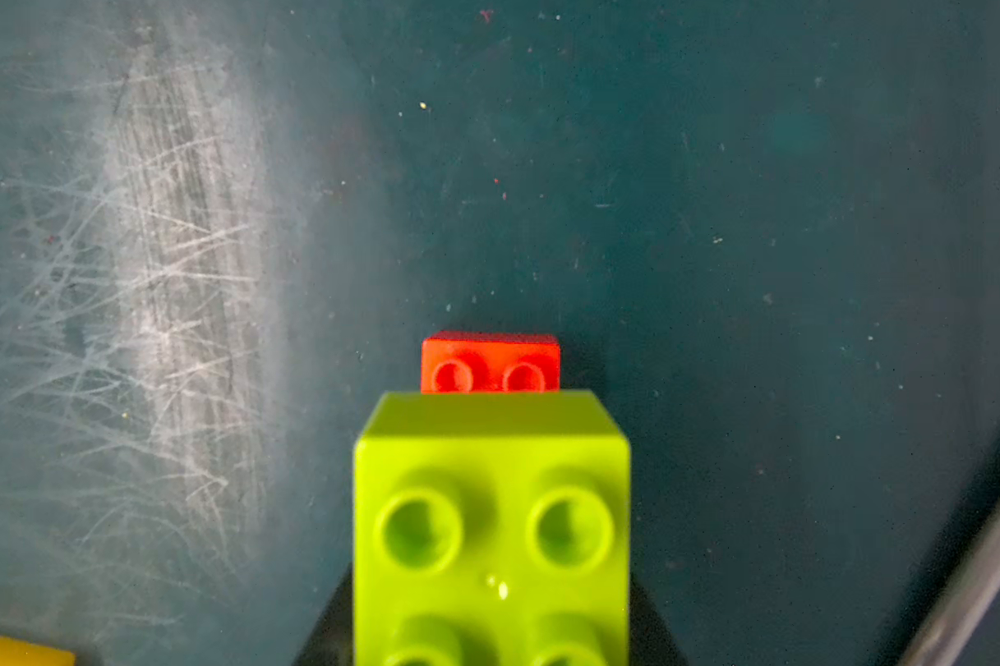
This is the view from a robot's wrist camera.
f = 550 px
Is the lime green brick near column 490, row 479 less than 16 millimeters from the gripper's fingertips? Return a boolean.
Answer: false
